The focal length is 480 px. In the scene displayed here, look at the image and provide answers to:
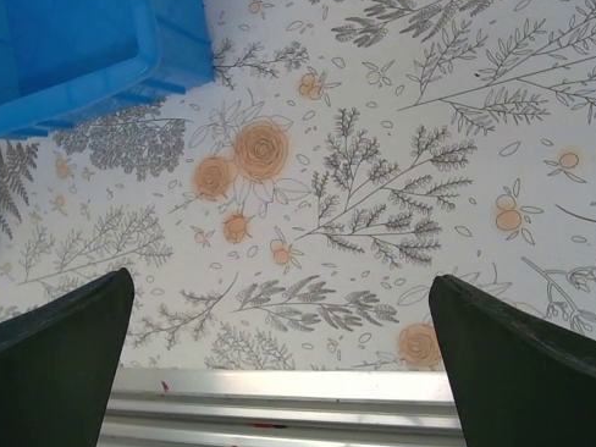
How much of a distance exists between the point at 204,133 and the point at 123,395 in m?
0.222

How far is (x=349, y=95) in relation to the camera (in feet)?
0.958

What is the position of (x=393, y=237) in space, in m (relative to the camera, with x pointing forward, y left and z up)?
(0.290, -0.057, -0.008)

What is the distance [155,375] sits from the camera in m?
0.369

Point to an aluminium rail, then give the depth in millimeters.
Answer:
(282, 431), 333 millimeters

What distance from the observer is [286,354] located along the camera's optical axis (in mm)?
322

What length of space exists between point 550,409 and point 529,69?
0.222 m

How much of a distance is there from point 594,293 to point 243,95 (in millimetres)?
236

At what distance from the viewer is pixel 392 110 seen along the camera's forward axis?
284mm

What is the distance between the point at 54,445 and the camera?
0.100 metres

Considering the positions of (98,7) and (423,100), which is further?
(98,7)

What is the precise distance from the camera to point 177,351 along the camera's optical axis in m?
0.355

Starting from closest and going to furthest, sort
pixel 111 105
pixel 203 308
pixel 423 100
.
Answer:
pixel 423 100 < pixel 111 105 < pixel 203 308

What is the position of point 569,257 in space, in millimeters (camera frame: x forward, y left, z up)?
(257, -144, -18)

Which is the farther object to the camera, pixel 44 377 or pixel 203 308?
pixel 203 308

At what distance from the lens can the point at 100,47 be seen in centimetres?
35.0

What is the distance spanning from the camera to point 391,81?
283 mm

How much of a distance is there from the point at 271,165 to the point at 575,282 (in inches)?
7.39
